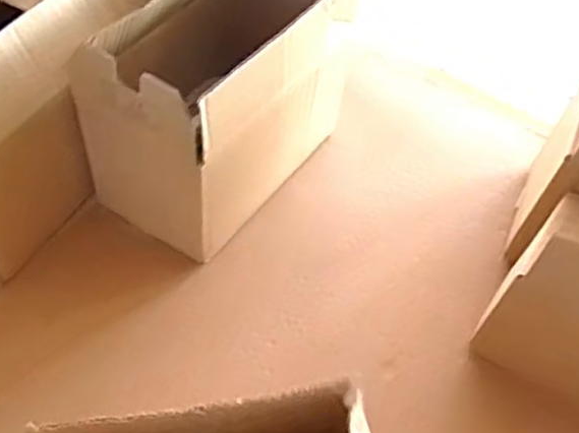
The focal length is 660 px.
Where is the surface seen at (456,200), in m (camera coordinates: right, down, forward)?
(0.178, -0.018, 0.719)

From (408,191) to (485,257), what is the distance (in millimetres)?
106

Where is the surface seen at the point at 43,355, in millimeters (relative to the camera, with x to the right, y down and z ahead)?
(-214, 120, 575)

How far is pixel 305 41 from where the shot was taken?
530 mm

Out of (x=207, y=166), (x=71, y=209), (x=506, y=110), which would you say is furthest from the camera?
(x=506, y=110)

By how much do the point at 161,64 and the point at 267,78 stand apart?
0.149 m

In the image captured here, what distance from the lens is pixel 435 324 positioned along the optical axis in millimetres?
631

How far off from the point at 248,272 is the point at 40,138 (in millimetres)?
227

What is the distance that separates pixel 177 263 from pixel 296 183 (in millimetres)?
154

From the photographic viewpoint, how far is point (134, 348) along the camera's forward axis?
592 millimetres

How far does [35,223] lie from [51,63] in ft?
0.512

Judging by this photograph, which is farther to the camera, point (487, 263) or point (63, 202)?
point (487, 263)

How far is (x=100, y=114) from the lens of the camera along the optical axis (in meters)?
0.533

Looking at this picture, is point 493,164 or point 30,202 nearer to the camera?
point 30,202

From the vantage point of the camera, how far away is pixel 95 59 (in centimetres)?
47.3

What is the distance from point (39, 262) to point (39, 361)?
3.80 inches

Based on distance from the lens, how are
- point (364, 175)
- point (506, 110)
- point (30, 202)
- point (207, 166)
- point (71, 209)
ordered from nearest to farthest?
point (207, 166)
point (30, 202)
point (71, 209)
point (364, 175)
point (506, 110)

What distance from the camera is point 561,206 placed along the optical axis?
1.796 feet

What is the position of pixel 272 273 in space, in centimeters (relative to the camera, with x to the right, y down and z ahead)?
(-1.7, 5.4, 63.6)

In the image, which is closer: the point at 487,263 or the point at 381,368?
the point at 381,368

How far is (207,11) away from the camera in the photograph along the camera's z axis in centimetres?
61.8

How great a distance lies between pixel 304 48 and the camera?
53.5 cm

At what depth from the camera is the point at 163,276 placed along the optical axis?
632 millimetres
